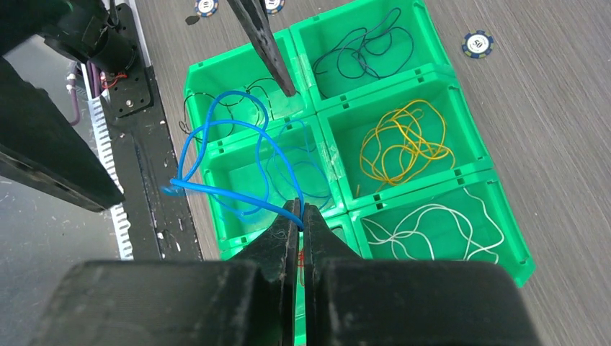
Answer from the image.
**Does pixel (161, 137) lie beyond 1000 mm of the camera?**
no

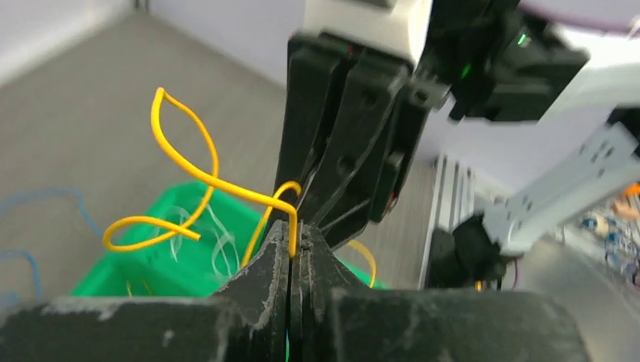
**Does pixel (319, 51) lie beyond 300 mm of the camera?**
no

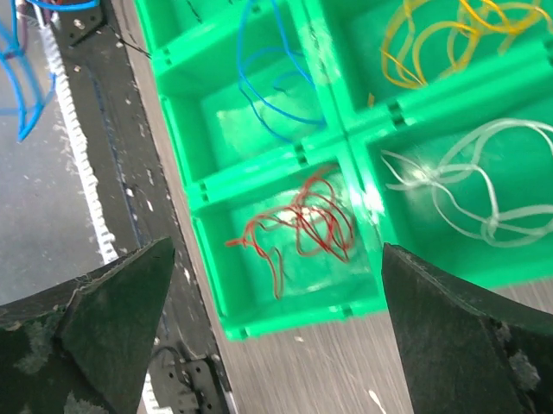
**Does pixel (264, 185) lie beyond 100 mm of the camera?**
yes

